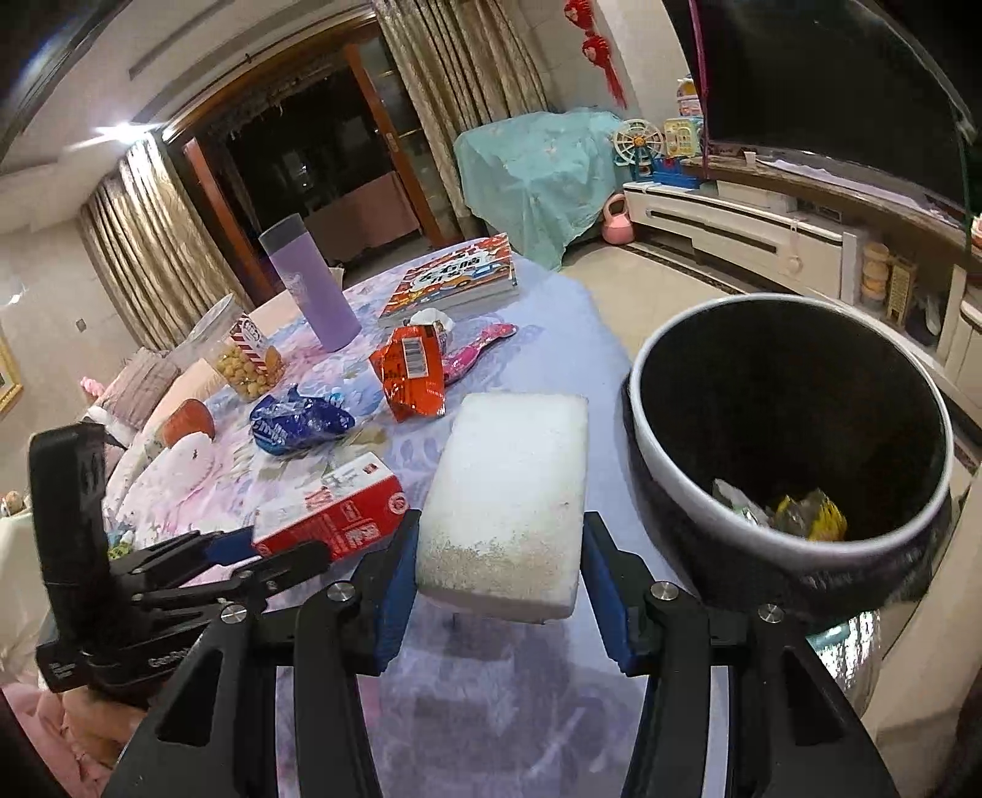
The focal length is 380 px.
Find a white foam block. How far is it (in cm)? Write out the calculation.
Location: (502, 511)
Edge pixels: (426, 497), (583, 511)
Span in pixels = √((583 - 426)² + (511 - 497)²) = 158 px
Actual span ≈ 4.9 cm
Depth = focal length × actual span / span in pixels = 380 × 4.9 / 158 = 11.8 cm
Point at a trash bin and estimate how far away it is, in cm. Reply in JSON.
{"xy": [775, 395], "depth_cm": 24.3}
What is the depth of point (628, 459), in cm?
18.3
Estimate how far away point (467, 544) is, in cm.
10.4
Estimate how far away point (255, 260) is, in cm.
219.8
